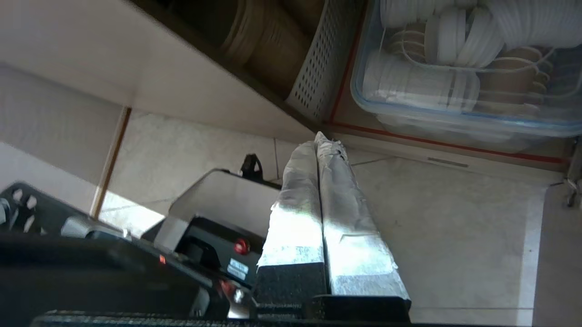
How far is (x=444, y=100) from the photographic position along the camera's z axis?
15.22 inches

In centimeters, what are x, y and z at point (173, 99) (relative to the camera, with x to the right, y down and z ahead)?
(-21.5, -12.0, 53.0)

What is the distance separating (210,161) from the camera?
925mm

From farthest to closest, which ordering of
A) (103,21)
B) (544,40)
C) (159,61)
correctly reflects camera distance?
(544,40)
(159,61)
(103,21)

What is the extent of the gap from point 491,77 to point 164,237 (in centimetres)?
65.4

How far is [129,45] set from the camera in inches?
11.58

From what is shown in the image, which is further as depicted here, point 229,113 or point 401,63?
point 229,113

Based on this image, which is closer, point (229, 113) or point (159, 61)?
point (159, 61)

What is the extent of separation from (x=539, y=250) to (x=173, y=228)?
2.309 feet

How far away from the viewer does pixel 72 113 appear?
96.6cm

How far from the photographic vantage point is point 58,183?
973 mm

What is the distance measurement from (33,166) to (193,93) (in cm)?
81.0

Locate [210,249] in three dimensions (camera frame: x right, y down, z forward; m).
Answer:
(-0.163, 0.169, 0.587)

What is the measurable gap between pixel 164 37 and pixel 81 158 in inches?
39.18

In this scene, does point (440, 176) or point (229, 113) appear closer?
point (229, 113)

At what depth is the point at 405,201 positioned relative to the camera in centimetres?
66.5

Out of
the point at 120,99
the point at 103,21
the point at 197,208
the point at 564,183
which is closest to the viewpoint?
the point at 103,21

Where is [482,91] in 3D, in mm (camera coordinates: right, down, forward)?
(246, -96, 371)

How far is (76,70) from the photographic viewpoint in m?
0.497

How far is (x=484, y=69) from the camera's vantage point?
0.378 meters

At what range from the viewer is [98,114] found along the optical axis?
1.038 metres

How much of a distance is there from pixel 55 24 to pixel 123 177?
0.904 metres

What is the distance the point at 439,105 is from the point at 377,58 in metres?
0.121
